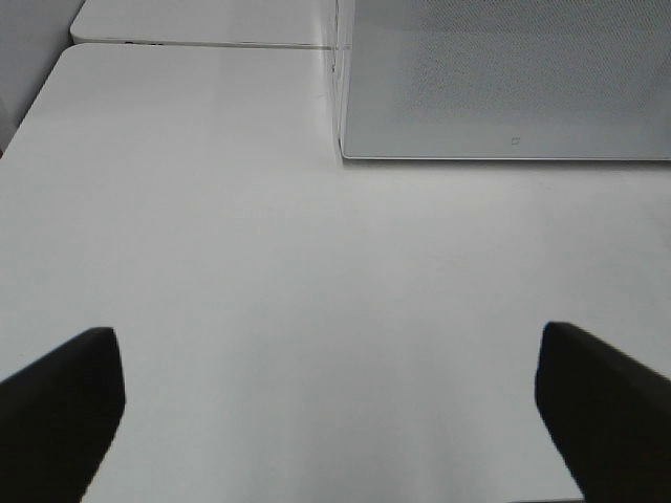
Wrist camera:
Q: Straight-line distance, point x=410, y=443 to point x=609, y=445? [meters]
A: Around 0.270 m
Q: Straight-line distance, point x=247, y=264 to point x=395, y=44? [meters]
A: Around 0.220 m
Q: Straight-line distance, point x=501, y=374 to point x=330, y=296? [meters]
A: Around 0.141 m
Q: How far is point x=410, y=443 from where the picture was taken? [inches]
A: Around 13.6 in
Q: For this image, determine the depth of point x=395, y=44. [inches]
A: Around 16.6 in
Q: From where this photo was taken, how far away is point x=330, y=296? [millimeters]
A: Around 422 mm
